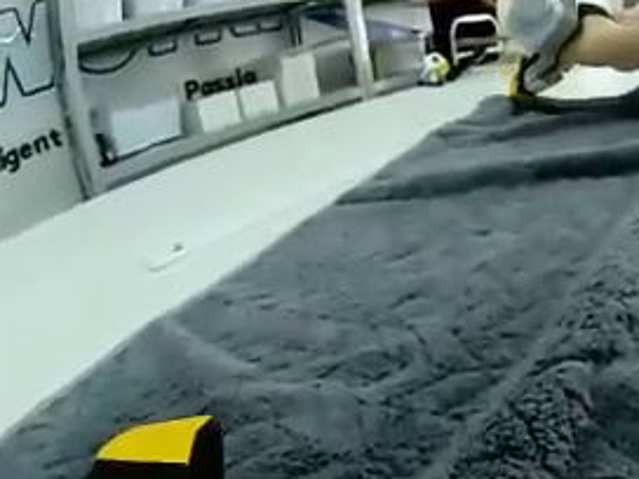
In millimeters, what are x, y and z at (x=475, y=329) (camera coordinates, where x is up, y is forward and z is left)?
(-35, 183, -59)

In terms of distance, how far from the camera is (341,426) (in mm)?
156

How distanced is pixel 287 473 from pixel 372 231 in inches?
7.73

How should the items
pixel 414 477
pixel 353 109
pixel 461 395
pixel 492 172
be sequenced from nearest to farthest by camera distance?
pixel 414 477, pixel 461 395, pixel 492 172, pixel 353 109

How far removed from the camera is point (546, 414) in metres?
0.123

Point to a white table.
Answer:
[64, 304]

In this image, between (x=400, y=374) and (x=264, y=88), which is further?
(x=264, y=88)

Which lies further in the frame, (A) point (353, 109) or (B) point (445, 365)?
(A) point (353, 109)

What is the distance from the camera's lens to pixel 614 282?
17.4 cm

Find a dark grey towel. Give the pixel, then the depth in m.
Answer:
(510, 374), 0.148 m

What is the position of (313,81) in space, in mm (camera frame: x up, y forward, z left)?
(881, 2736, 65)

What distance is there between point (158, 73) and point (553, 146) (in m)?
2.591

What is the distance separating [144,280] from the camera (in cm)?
37.1

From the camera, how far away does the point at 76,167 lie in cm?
234.1

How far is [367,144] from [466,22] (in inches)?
38.62

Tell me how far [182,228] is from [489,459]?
0.420 meters

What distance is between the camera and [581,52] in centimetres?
44.2

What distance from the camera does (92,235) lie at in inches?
23.25

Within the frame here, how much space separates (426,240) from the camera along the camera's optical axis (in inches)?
10.97
